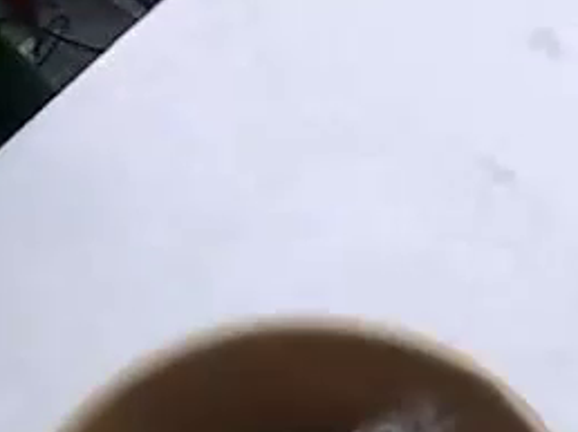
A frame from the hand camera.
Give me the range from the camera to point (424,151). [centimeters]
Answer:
I'd say 39.7 centimeters.
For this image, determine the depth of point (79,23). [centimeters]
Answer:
About 141.3 centimeters from the camera.
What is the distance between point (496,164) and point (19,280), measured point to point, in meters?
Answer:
Somewhere around 0.192 meters.
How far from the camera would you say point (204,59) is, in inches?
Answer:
Close to 17.2 inches.
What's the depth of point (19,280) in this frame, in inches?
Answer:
I'd estimate 15.8 inches.
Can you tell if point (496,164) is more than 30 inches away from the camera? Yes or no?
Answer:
No
